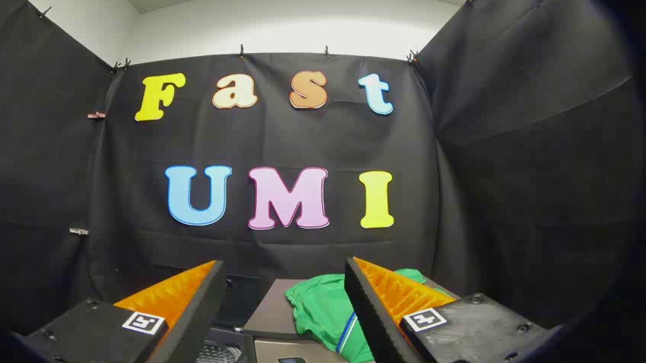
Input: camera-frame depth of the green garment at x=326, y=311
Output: 38.3 cm
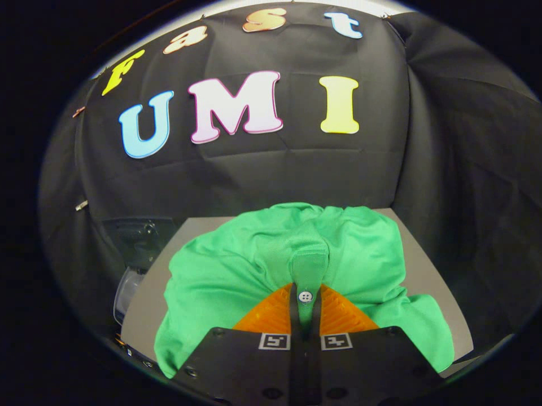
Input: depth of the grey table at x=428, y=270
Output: 16.2 cm
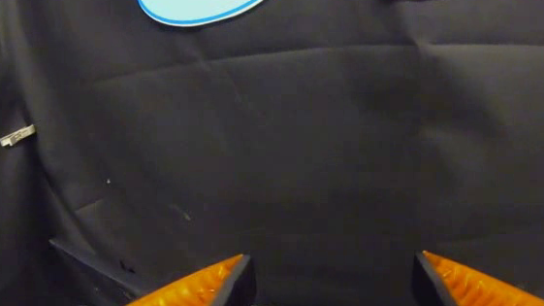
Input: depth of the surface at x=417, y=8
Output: 33.1 cm
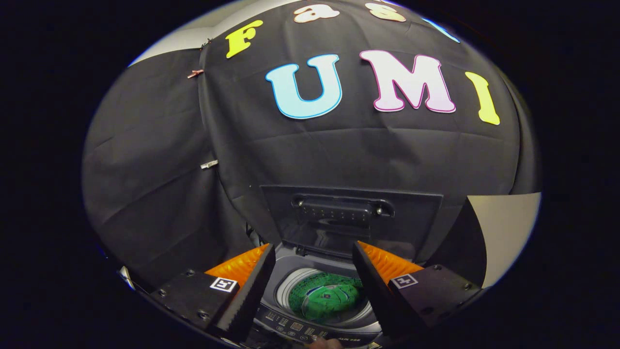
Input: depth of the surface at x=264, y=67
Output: 49.8 cm
